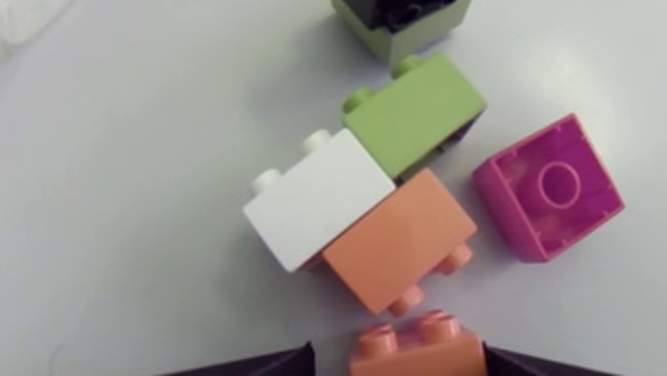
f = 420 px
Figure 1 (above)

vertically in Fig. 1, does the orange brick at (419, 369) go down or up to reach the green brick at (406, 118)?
Up

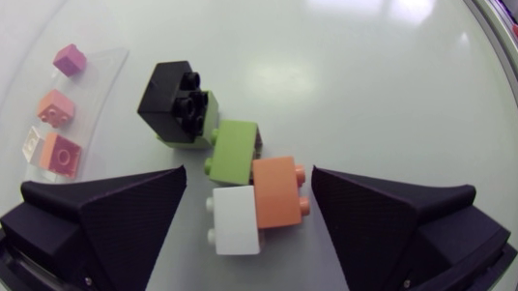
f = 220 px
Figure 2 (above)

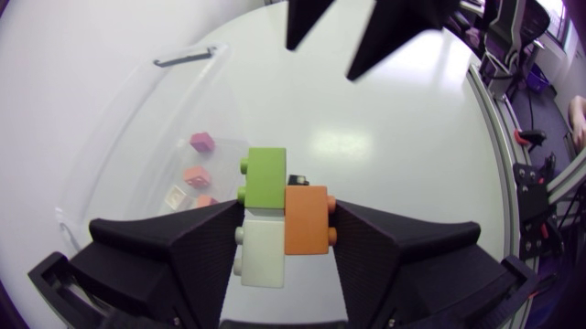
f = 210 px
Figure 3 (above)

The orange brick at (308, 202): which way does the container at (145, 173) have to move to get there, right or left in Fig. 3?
Right

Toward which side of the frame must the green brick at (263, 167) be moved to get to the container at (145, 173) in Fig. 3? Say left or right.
Left

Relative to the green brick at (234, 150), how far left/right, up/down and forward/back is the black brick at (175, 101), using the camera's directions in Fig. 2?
2.6cm to the left, then 2.3cm up, then 0.9cm back

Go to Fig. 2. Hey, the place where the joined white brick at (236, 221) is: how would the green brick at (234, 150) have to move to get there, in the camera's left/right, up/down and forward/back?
0.1cm to the right, then 3.0cm down, then 1.5cm back

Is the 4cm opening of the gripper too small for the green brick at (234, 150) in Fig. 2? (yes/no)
No

